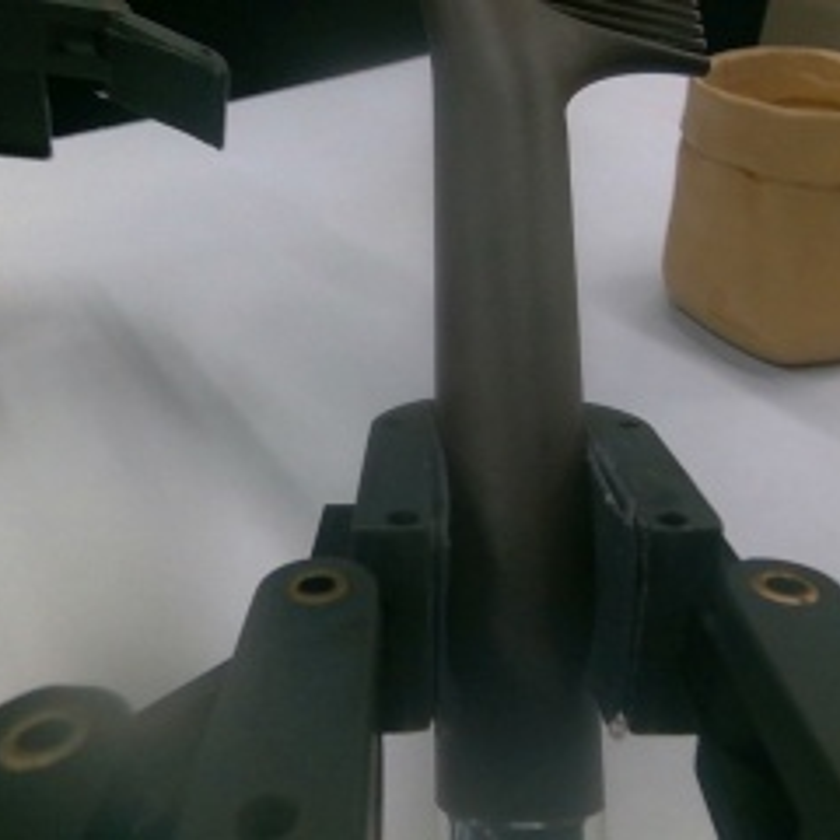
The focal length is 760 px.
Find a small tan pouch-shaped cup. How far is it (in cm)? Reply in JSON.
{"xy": [799, 250], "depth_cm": 21.9}
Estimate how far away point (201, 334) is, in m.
0.29
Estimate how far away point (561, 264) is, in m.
0.08
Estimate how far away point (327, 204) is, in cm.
37.1
